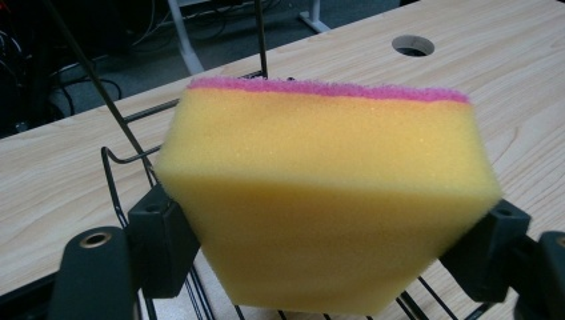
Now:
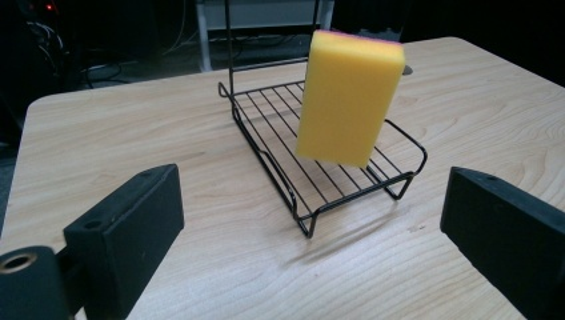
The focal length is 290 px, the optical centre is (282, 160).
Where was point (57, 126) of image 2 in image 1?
out of view
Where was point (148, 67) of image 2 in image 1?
[124, 59]
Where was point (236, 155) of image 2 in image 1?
hidden
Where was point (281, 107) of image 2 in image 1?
hidden
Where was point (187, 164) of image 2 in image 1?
hidden
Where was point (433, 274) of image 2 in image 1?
out of view
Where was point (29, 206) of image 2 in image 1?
out of view
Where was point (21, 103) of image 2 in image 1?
out of view
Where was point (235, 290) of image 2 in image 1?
out of view
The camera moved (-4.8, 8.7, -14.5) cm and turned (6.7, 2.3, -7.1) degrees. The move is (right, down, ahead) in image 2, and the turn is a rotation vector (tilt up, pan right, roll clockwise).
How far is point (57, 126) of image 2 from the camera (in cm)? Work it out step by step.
In image 1: out of view, so can't triangulate
Estimated depth ≈ 33.6 cm
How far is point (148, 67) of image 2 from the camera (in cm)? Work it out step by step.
In image 1: (124, 59)
Lens distortion: small
With the camera's turn undone = (124, 59) rotated by (-6.7, -2.3, 7.1) degrees = (126, 75)
Shift in x = 126 - 148 = -22 px
Pixels from centre = 126 - 282 = -156 px
Depth = (focal length × move right - pixels from centre × move ahead) / shift = (290 × (-4.8) - (-156) × (-14.5)) / (-22) = (-1392 - 2262) / (-22) = -3654 / (-22) = 166.1 cm
